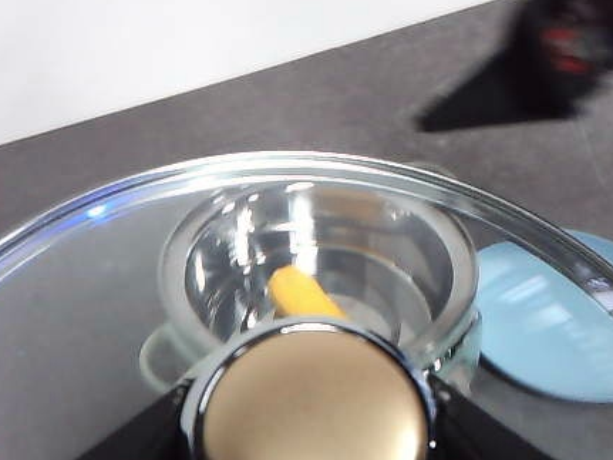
Please verify whether the lens is less than 20 centimeters from the spot at 246,383. True or false?
True
how far behind the spot at 270,450, depth-wise, is the lid at 59,352 (cm)?
Taking the spot at 270,450 as the reference, the lid at 59,352 is farther away by 48.6 centimeters.
How far away from the viewer does the spot at 376,137 sit (cm)?
Along the camera's viewing axis, the spot at 376,137 is 81.5 centimeters out.
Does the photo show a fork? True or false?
False
